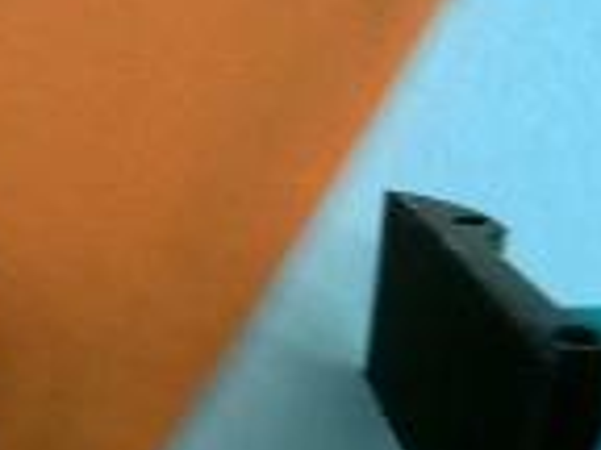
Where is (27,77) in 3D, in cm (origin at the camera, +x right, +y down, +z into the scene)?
(-3.9, -2.2, 12.9)

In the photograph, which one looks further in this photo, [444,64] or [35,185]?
[444,64]

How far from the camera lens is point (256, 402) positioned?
0.108 meters

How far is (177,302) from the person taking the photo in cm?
11.4

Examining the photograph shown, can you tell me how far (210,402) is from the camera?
107mm

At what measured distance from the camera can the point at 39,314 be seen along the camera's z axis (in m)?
0.109

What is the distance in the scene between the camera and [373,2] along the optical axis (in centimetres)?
14.6

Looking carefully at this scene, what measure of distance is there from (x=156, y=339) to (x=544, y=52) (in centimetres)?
7.5

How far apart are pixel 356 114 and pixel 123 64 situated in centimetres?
3.4

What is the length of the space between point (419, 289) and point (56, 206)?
0.168 ft

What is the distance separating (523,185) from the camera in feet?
0.437

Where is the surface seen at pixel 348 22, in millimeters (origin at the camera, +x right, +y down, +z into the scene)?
(6, -30, 143)

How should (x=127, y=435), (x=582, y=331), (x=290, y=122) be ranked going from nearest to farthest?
(x=582, y=331) → (x=127, y=435) → (x=290, y=122)

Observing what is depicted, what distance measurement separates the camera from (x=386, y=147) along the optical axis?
133mm

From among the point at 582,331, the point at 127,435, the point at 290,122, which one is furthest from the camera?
the point at 290,122

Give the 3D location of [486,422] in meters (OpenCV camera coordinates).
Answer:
(0.015, 0.017, 0.080)

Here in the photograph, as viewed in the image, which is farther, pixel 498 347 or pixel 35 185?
pixel 35 185

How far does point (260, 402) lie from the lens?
0.108 metres

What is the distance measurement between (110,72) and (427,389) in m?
0.069

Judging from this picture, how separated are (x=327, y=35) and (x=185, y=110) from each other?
2.5 cm

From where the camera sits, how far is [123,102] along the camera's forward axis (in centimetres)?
12.9
